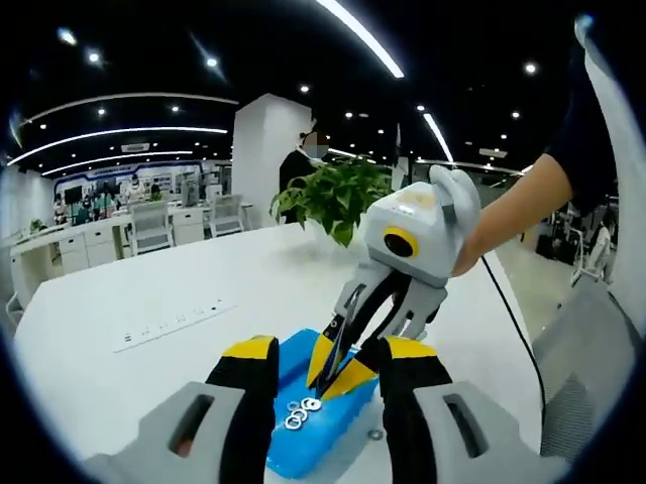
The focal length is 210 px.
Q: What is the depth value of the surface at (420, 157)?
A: The z-distance from the camera to the surface at (420, 157) is 201.5 inches.
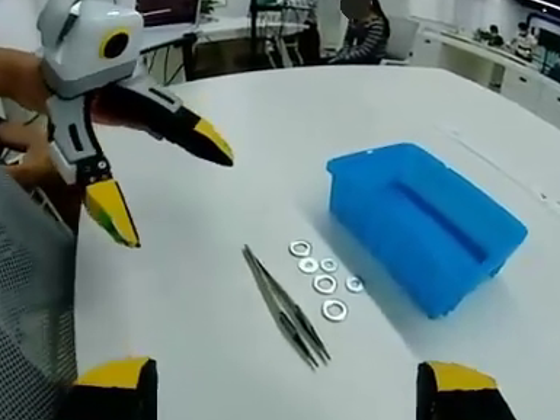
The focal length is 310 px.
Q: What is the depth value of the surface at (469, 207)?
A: The z-distance from the camera to the surface at (469, 207) is 10.5 inches.
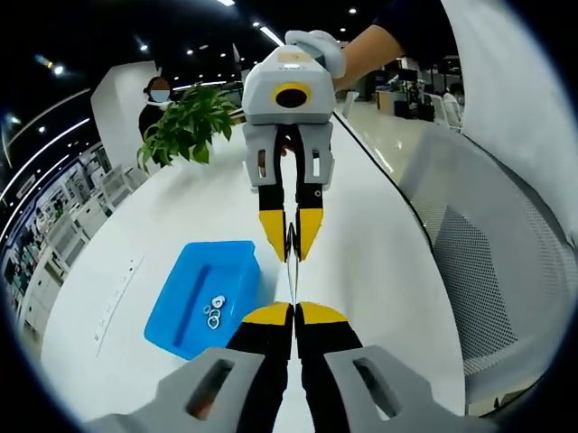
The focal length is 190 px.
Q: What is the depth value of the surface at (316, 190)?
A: The z-distance from the camera to the surface at (316, 190) is 6.4 inches.
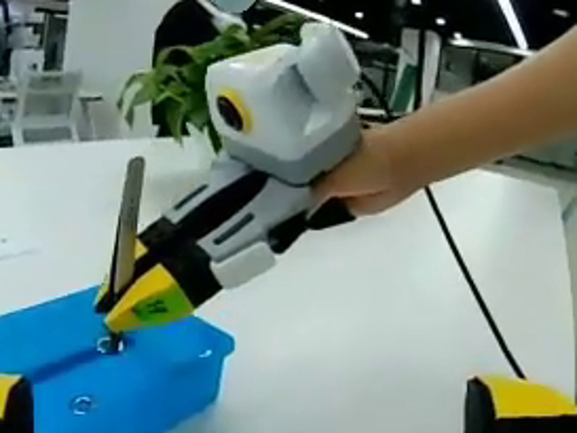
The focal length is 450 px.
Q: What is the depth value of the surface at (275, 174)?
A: The z-distance from the camera to the surface at (275, 174) is 10.0 inches.
